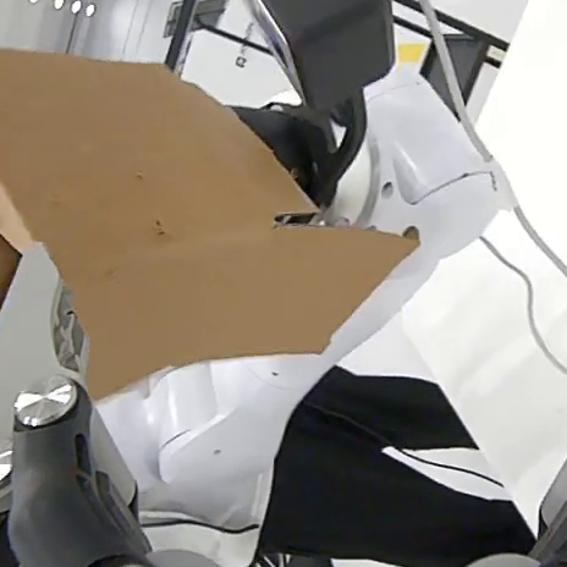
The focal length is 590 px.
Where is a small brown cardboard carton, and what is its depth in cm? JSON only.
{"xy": [153, 201], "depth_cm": 16.8}
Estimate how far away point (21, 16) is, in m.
5.529
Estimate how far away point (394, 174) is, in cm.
28.7
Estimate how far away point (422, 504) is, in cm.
88.6
